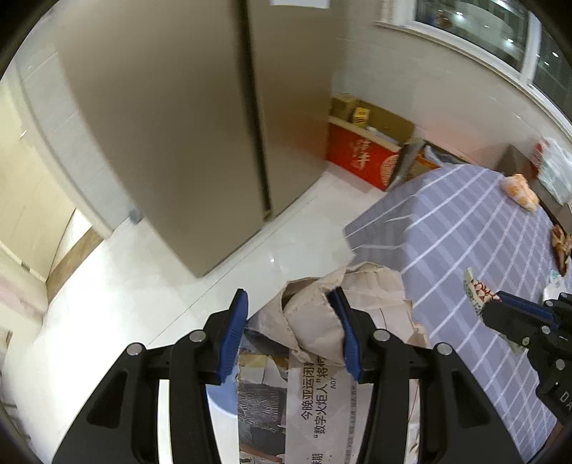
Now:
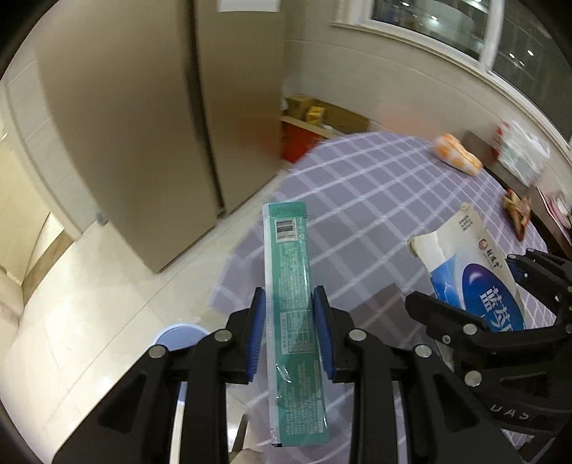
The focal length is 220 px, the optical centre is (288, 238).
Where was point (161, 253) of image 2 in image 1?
[206, 258]
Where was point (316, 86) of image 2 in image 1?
[360, 86]
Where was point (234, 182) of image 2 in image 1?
[282, 184]
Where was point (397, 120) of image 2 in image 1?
[441, 126]
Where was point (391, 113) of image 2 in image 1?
[437, 119]
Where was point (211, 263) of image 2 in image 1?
[258, 267]
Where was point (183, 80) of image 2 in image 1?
[237, 78]
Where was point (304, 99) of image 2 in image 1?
[350, 100]
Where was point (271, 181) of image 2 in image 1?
[315, 183]
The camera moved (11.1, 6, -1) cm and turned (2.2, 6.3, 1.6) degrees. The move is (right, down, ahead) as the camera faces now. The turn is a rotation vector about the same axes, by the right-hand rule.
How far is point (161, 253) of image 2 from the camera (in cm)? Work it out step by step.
In image 1: (206, 258)
Lens distortion: too large to triangulate
Estimated depth ≈ 83.0 cm
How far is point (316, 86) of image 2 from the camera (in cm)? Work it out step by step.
In image 1: (360, 86)
Lens distortion: too large to triangulate
Estimated depth ≈ 110.9 cm
